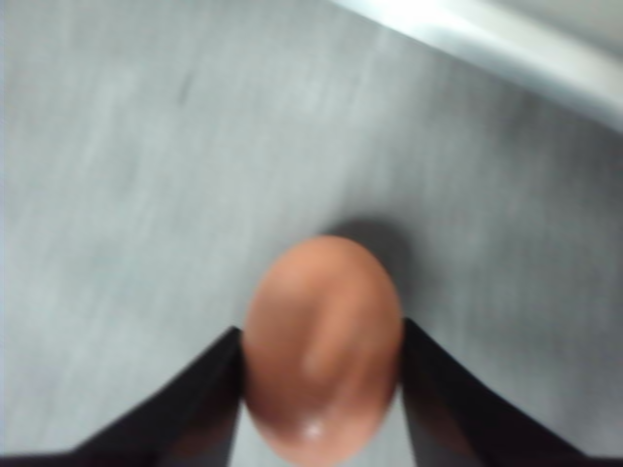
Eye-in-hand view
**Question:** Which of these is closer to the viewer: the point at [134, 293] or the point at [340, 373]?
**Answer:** the point at [340, 373]

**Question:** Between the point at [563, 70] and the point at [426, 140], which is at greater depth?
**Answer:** the point at [426, 140]

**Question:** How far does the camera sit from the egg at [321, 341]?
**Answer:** 0.094 metres

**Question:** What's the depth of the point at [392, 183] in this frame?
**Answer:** 0.137 metres

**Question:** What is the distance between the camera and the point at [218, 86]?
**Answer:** 0.145 metres

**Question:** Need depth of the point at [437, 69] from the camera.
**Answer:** 0.136 metres

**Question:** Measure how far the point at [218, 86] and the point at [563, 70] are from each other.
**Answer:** 0.101 metres

